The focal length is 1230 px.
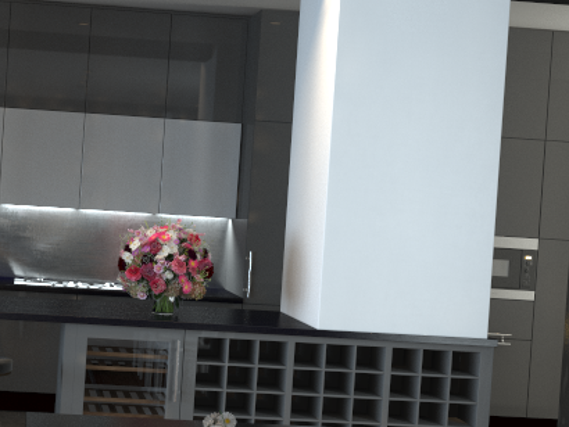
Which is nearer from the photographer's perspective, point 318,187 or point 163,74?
point 318,187

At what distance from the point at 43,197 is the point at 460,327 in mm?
3543

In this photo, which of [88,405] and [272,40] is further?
[272,40]

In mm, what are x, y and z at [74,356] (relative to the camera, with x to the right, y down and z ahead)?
(-1113, 765, 6462)

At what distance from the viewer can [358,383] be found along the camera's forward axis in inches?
279

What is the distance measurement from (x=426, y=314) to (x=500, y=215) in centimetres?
265

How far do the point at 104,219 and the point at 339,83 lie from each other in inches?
131

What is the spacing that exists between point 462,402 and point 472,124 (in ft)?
4.98

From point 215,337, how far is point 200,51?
10.5 feet

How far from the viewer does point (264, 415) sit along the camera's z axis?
674cm

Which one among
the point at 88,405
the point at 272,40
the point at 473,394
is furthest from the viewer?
the point at 272,40

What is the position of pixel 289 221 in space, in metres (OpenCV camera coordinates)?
(0.02, 0.05, 7.55)

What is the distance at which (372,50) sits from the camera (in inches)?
264

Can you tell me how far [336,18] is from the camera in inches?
264

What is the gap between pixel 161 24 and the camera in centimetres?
915

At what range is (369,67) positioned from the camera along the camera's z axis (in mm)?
6716

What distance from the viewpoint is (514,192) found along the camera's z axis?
30.5ft

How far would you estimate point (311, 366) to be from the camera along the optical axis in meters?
6.78

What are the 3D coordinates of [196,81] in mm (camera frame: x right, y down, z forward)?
(-660, -992, 9212)

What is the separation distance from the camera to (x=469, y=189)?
6842 millimetres

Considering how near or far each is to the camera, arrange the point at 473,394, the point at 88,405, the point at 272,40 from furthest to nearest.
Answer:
the point at 272,40
the point at 473,394
the point at 88,405

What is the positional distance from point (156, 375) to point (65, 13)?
352 cm
